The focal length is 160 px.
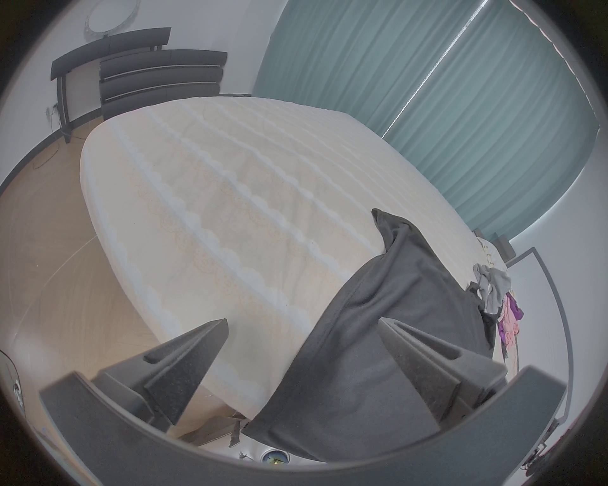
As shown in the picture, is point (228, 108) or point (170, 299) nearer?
point (170, 299)

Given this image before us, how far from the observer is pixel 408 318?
0.20 meters

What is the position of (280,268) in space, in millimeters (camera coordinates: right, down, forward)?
(-23, 26, 165)

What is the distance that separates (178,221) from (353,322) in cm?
20.9

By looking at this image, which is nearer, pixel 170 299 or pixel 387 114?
pixel 170 299

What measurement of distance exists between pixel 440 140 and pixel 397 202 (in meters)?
1.35

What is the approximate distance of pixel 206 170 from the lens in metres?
0.19

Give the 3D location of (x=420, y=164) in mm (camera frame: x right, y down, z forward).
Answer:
(1067, -719, 1220)

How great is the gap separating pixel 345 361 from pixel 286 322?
0.231ft

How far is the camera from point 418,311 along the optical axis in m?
0.21

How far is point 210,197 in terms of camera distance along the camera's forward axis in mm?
171

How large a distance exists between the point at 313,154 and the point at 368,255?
0.817 feet

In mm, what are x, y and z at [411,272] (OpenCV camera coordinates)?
(185, 50, 248)

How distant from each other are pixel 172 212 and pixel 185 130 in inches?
7.35

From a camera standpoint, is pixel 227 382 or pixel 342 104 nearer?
pixel 227 382

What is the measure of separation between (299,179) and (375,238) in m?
0.16

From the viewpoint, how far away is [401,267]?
242 millimetres

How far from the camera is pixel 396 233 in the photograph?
0.29 meters

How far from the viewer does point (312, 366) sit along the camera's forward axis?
0.12 meters

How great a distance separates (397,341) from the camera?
0.228ft

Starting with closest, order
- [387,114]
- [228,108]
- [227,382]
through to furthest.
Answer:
[227,382] → [228,108] → [387,114]

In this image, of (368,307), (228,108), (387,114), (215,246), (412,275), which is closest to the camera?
(215,246)

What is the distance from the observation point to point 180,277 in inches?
4.74
